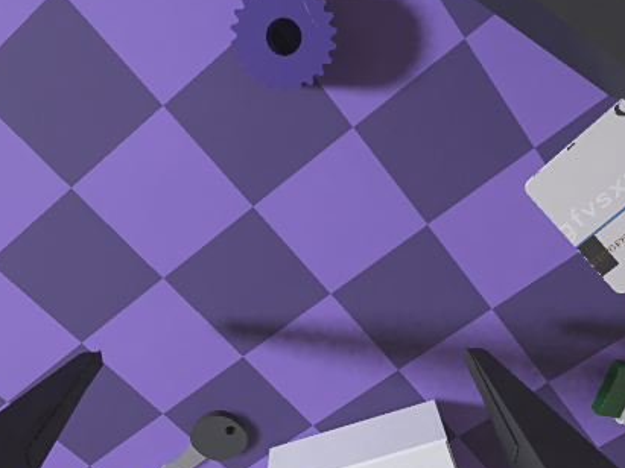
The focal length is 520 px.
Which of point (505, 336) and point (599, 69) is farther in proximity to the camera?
point (505, 336)

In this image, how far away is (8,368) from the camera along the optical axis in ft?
0.59

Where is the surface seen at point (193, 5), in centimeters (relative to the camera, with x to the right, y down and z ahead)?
(-3.2, -6.1, 14.0)

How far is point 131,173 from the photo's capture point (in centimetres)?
15.6

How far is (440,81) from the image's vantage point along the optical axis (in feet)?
0.48

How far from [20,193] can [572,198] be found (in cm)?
16.8

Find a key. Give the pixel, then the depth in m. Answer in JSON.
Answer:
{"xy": [203, 447], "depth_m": 0.189}

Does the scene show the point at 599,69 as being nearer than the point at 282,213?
Yes

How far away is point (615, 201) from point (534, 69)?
0.05m

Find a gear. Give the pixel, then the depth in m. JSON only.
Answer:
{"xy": [260, 22], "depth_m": 0.124}

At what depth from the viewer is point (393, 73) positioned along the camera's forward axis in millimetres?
146

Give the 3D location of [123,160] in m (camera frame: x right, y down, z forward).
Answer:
(-0.056, -0.022, 0.155)

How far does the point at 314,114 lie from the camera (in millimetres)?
150

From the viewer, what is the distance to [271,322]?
174 millimetres

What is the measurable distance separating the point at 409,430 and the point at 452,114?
10.5cm

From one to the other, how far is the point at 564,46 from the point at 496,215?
0.171 feet

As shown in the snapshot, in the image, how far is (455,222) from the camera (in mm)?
162

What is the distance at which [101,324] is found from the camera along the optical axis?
0.17 metres
